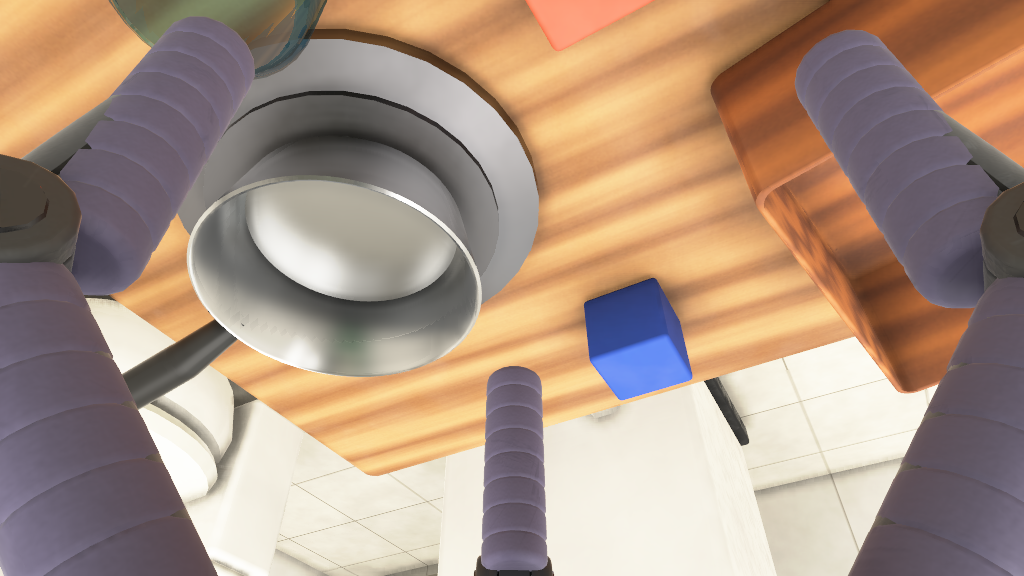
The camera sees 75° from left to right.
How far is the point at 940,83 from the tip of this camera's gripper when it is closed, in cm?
18.3

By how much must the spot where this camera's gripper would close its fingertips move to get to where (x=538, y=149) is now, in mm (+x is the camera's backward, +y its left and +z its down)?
(-221, -12, -55)

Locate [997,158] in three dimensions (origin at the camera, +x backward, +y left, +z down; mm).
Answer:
(-78, -57, -15)

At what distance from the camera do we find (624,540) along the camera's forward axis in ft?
4.017

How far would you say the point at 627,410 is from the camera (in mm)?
1396

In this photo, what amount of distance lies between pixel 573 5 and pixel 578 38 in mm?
14

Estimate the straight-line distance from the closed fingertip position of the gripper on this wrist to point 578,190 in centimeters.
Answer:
24.6

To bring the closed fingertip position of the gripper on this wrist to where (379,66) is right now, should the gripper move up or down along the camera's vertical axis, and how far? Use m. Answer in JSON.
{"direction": "up", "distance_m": 0.083}

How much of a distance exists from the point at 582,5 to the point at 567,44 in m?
0.016

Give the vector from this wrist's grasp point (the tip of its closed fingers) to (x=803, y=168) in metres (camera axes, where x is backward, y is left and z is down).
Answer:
(-0.121, -0.107, -0.028)

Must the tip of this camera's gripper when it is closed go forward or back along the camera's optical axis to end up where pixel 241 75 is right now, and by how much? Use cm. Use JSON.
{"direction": "back", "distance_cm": 2.8}

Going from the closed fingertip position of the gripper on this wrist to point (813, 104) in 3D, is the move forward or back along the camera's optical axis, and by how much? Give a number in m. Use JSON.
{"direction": "back", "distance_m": 0.028}

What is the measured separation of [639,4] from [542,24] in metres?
0.038

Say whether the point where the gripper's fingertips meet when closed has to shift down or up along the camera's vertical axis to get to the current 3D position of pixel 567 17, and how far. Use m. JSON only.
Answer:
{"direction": "up", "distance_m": 0.088}

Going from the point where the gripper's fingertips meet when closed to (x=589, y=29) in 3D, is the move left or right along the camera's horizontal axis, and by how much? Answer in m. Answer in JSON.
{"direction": "right", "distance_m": 0.029}

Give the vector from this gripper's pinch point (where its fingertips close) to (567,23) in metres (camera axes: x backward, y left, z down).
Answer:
(-0.131, -0.020, -0.086)

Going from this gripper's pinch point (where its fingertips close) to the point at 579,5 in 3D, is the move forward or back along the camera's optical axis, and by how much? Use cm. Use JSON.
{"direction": "forward", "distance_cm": 12.6}

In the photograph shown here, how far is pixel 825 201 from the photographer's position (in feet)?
1.218

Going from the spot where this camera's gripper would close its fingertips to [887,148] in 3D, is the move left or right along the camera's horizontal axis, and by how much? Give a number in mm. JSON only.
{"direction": "right", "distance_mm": 46}

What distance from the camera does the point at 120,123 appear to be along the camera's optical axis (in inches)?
3.15
